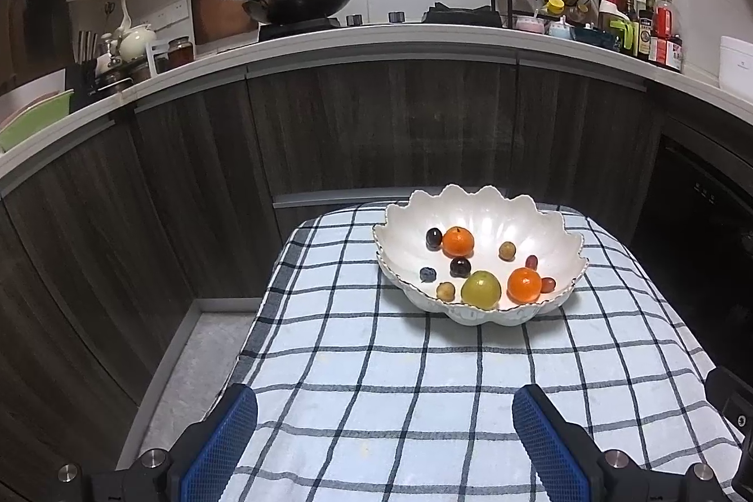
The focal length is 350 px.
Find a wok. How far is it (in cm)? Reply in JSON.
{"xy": [299, 4], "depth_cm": 64.3}
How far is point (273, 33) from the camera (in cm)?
70.5
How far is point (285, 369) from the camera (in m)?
0.364
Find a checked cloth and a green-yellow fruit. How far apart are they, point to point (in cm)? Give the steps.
Checked cloth: at (416, 405), depth ~ 32.5 cm
Green-yellow fruit: at (481, 288), depth ~ 38.5 cm
Difference in the image plane ~ 14.0 cm
Depth difference = 38.5 - 32.5 = 6.0 cm
Straight-line distance = sqrt(difference in the image plane**2 + depth difference**2) = sqrt(14.0**2 + 6.0**2) = 15.2 cm
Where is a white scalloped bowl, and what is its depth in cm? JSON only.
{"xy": [555, 241], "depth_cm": 45.7}
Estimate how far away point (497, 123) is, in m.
0.678
